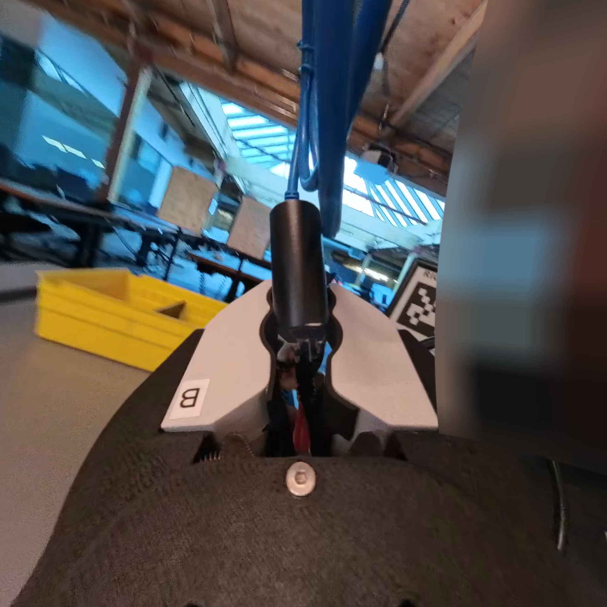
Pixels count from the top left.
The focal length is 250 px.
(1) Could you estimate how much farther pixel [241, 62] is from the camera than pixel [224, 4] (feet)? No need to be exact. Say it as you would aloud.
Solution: three feet
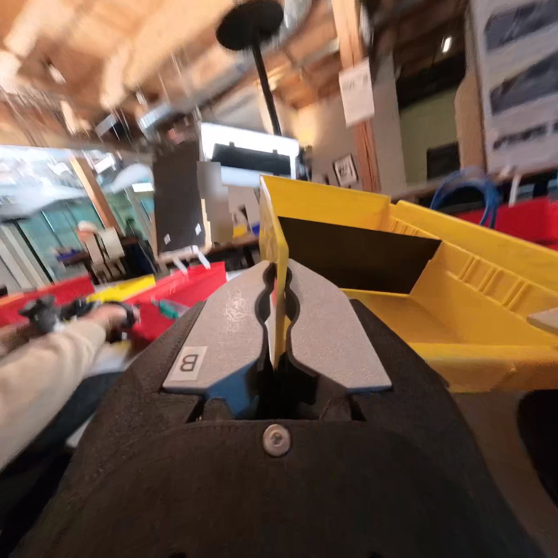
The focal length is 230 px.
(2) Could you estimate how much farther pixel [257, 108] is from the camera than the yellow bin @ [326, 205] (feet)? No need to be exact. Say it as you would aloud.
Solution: fourteen feet
